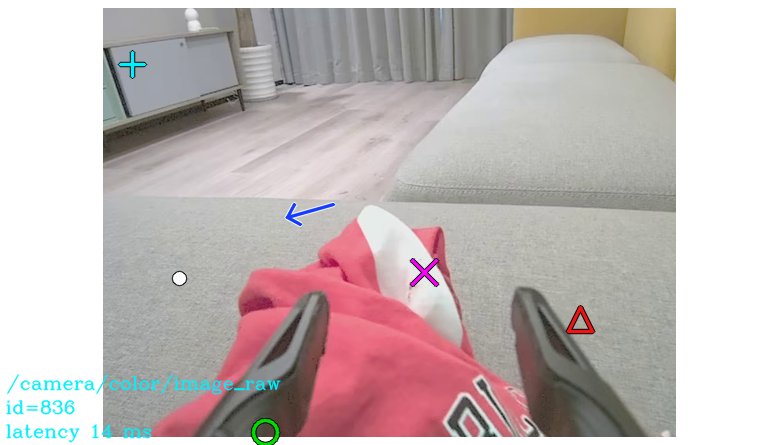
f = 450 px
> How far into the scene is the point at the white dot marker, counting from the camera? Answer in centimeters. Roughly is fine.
34
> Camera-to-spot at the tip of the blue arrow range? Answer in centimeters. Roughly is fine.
45
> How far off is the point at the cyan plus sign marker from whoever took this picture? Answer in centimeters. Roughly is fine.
228
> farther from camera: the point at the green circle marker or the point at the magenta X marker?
point at the magenta X marker
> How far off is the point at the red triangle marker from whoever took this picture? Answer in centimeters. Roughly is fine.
25
